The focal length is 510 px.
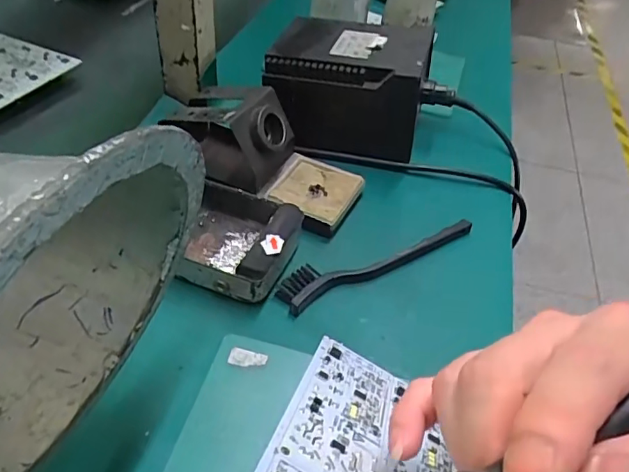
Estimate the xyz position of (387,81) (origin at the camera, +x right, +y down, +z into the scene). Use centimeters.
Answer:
(5.9, -12.5, 41.3)

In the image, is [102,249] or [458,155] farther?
[458,155]

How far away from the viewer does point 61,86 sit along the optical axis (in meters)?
0.518

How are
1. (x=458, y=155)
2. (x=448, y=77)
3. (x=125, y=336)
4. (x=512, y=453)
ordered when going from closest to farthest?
(x=512, y=453) → (x=125, y=336) → (x=458, y=155) → (x=448, y=77)

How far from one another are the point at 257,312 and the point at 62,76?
0.353 metres

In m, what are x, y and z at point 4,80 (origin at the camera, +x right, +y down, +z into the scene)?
(-0.300, -0.151, 0.493)

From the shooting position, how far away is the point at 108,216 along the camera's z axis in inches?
9.62

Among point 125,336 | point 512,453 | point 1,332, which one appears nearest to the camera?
point 512,453

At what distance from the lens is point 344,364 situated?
0.906 feet

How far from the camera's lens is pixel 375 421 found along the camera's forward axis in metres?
0.244

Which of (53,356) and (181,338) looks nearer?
(53,356)

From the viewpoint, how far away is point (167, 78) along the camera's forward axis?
0.487m

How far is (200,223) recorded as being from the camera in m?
0.404

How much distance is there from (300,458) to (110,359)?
0.119 m

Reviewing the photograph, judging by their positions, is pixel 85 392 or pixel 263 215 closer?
pixel 85 392

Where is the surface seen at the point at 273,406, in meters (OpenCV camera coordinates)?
(-0.024, 0.098, 0.293)

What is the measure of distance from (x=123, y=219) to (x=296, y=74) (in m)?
0.248

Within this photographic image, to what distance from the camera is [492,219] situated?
0.468 meters

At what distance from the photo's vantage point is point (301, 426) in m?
0.216

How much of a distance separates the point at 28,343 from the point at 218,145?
271 millimetres

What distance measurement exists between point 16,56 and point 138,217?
40.0 centimetres

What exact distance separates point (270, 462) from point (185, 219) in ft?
0.376

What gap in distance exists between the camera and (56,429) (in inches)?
9.40
